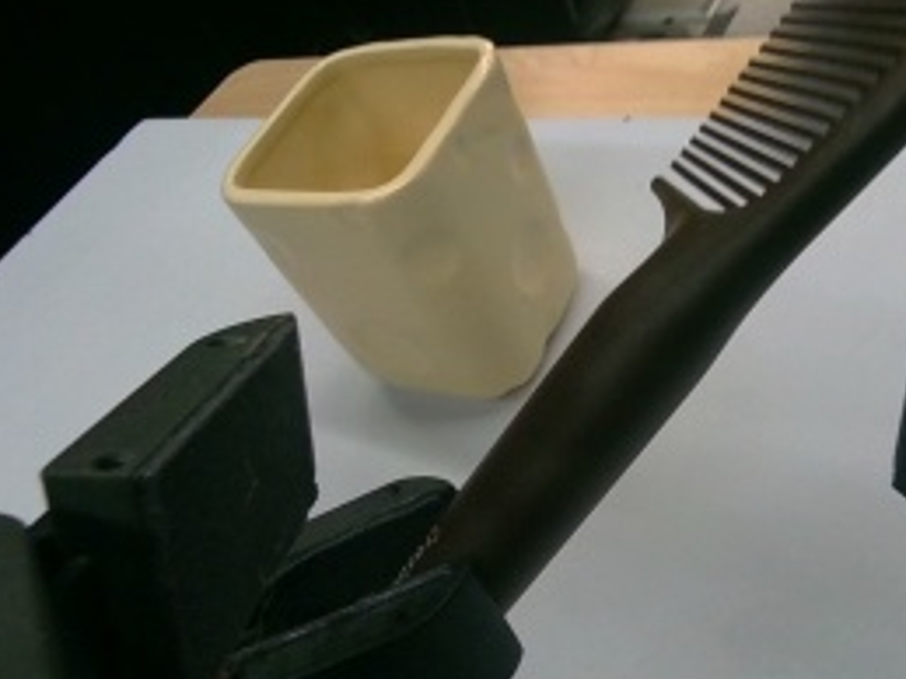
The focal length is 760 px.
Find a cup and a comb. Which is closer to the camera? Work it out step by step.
Cup: at (386, 187), depth ~ 22.0 cm
Comb: at (816, 152), depth ~ 9.9 cm
Comparison: 9.9 < 22.0
Answer: comb
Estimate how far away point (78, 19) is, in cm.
107.1
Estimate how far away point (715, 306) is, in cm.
10.2
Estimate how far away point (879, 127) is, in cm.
9.6
